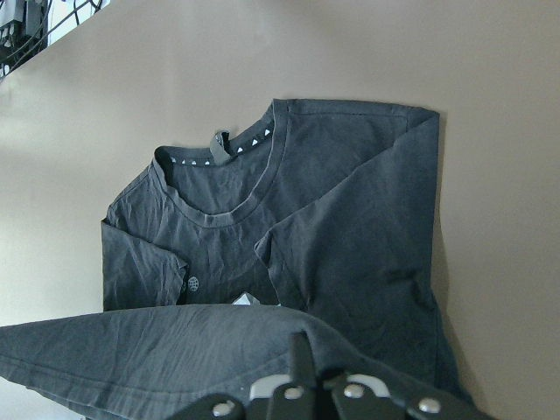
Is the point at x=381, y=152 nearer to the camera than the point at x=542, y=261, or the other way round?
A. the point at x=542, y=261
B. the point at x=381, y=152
A. the point at x=542, y=261
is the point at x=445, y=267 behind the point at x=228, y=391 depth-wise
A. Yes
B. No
A. Yes
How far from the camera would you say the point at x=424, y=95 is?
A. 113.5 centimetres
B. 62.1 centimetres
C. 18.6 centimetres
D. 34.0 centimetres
D. 34.0 centimetres
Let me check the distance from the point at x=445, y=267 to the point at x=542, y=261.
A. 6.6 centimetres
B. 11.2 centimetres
A. 6.6 centimetres
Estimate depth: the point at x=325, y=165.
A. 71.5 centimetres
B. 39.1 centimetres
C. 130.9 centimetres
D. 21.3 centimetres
B. 39.1 centimetres
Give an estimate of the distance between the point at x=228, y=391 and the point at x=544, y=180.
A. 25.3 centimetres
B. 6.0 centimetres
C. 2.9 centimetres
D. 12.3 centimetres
A. 25.3 centimetres
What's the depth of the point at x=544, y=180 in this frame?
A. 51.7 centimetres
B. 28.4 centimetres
B. 28.4 centimetres
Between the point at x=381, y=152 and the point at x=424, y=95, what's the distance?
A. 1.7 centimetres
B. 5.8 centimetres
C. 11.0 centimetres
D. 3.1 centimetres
B. 5.8 centimetres
